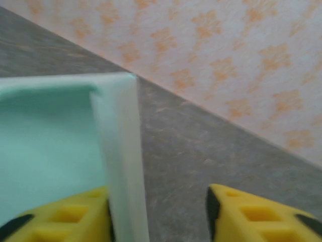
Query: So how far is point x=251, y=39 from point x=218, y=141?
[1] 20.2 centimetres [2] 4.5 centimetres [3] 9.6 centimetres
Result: [1]
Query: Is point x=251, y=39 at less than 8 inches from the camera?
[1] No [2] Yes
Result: [1]
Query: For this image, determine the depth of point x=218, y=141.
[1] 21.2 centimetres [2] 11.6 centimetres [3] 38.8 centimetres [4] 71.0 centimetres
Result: [3]
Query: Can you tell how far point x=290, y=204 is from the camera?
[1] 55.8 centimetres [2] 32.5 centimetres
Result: [2]
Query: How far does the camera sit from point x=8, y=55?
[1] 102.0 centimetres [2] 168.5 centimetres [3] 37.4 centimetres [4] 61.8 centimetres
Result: [3]
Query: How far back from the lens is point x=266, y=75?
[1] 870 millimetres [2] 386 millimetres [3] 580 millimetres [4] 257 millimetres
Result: [2]
